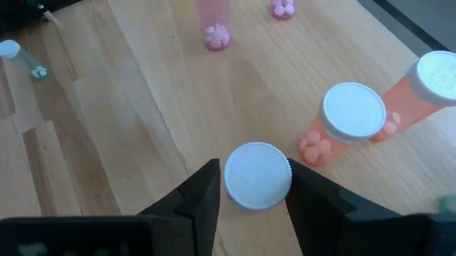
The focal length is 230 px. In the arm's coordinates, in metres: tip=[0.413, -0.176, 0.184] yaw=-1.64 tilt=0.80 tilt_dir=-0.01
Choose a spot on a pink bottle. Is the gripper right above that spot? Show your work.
Pink bottle: pixel (257, 176)
Where the gripper would land: (254, 166)
Offset right in the image ≈ 0.001 m
Offset up in the image ≈ -0.010 m
Image right, in the arm's axes = (cos(yaw), sin(yaw)) = (cos(-1.64), sin(-1.64)) = (-0.069, -0.998)
Image up, in the arm's axes = (-sin(yaw), cos(yaw)) = (0.998, -0.069)
Move = offset right × image right + offset up × image up = 0.001 × (-0.069, -0.998) + (-0.010) × (0.998, -0.069) = (-0.010, 0.000) m
Target = tip + move = (0.413, -0.176) + (-0.010, 0.000) = (0.403, -0.176) m
Length of the move = √((-0.010)² + 0.000²) = 0.010 m
Lined up (within 0.02 m)? 0.010 < 0.02, so yes
